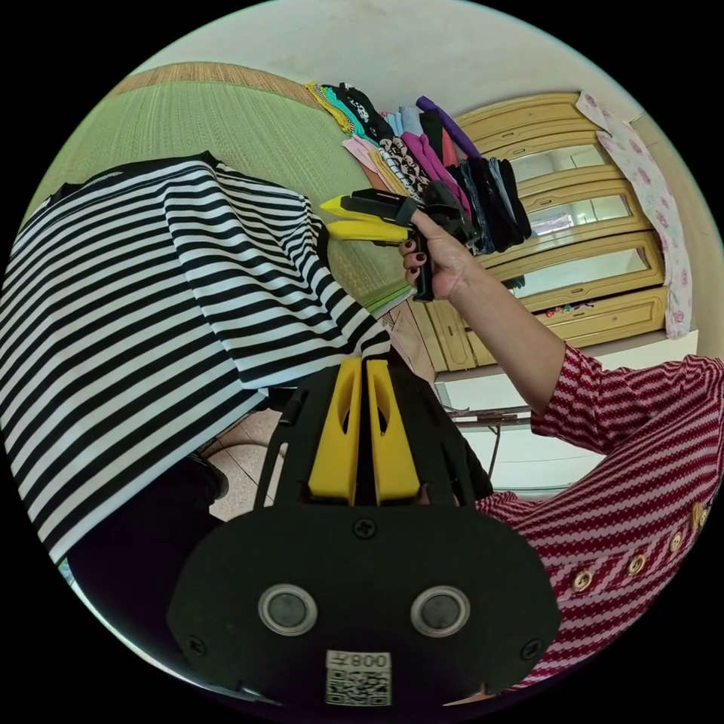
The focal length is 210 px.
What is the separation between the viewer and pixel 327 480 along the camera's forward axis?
64mm

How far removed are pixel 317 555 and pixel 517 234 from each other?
124.6 cm

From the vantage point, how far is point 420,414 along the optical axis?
8.7 cm

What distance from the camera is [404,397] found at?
0.313 feet

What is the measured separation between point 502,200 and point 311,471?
1.218 m

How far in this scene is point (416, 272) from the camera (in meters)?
0.245

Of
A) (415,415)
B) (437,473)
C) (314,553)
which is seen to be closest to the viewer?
(314,553)

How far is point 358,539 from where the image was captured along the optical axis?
4.4cm

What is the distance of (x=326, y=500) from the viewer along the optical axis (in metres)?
0.060

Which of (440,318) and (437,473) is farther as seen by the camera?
(440,318)

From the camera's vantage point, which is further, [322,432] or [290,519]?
[322,432]

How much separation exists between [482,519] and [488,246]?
48.54 inches

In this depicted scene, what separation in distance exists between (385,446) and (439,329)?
180.6cm

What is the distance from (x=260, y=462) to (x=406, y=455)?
35.94 inches

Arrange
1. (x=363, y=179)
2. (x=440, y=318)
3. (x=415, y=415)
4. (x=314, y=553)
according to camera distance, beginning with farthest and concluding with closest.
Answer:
1. (x=440, y=318)
2. (x=363, y=179)
3. (x=415, y=415)
4. (x=314, y=553)

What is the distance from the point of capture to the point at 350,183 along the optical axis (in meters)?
0.435

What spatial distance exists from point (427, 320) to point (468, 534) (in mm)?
1851

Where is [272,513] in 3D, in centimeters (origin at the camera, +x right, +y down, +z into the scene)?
(-2.7, 4.2, 4.9)

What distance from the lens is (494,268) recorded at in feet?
4.304

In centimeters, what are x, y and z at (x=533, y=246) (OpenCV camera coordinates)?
(119.7, -86.0, 106.6)

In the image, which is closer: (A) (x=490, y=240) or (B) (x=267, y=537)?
(B) (x=267, y=537)

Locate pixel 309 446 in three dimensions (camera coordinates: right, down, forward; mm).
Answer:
(-21, 29, 74)

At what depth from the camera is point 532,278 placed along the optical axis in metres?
1.192
